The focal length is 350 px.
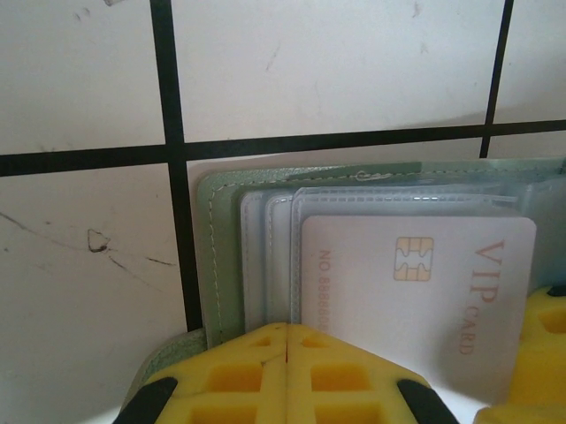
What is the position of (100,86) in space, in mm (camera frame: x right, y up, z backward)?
(-35, 24, -66)

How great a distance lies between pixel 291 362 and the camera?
69mm

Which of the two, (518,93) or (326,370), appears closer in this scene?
(326,370)

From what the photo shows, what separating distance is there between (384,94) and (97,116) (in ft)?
0.228

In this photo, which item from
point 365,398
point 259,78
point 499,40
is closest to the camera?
point 365,398

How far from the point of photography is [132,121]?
7.0 centimetres

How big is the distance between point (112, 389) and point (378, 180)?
0.280 ft

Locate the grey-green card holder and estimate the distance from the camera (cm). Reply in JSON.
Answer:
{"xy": [222, 256], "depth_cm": 8.5}

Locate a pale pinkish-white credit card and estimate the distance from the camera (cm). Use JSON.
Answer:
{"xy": [424, 292], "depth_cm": 8.7}

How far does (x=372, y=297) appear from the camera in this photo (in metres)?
0.088

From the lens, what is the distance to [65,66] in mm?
63

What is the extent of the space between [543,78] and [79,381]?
16.6cm

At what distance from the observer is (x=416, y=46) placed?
9.3 centimetres

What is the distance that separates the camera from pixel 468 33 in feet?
0.326

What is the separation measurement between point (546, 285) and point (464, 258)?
0.047 meters

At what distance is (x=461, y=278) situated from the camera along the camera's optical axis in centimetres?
8.5

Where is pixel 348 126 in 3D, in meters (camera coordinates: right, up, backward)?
(0.017, 0.023, -0.092)

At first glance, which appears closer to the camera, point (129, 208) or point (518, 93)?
point (129, 208)

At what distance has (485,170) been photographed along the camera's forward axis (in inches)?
4.29
